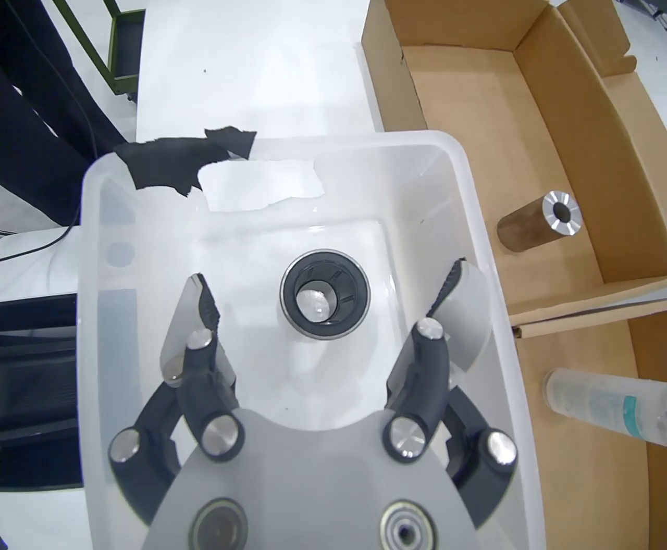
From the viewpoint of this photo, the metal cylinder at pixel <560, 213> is 18.4 cm away.
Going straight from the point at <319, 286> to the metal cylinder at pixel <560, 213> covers 20.4 cm.
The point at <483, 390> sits 12.9 cm from the camera.
